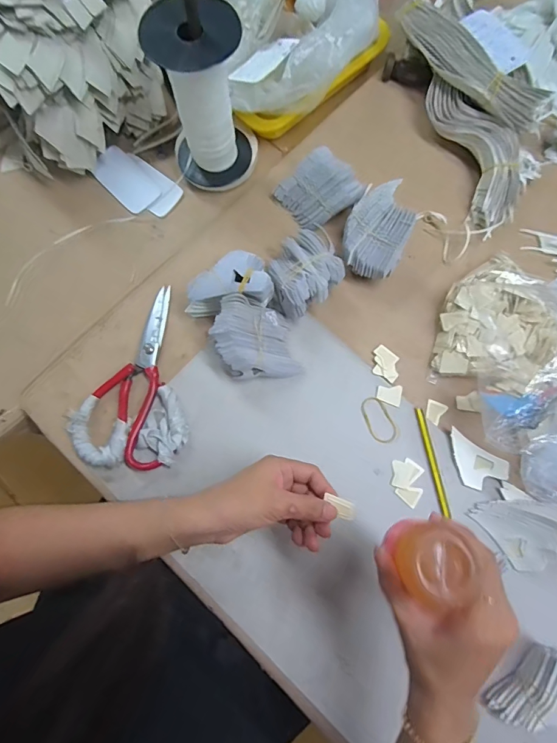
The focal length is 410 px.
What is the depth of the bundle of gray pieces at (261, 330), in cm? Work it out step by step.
Edges: (222, 299), (302, 370)
Physical size: about 12.1 cm
Apparent size = sqrt((302 - 222)^2 + (370 - 299)^2) = 107 px
Depth = focal length * physical size / apparent size = 410 * 12.1 / 107 = 46.4 cm
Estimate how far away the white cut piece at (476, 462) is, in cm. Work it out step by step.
Edges: (450, 437), (509, 475)
Physical size: about 7.8 cm
Apparent size = sqrt((509 - 450)^2 + (475 - 437)^2) = 70 px
Depth = focal length * physical size / apparent size = 410 * 7.8 / 70 = 45.7 cm
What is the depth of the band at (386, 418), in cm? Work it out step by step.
Edges: (366, 398), (390, 443)
Physical size: about 5.9 cm
Apparent size = sqrt((390 - 366)^2 + (443 - 398)^2) = 51 px
Depth = focal length * physical size / apparent size = 410 * 5.9 / 51 = 47.4 cm
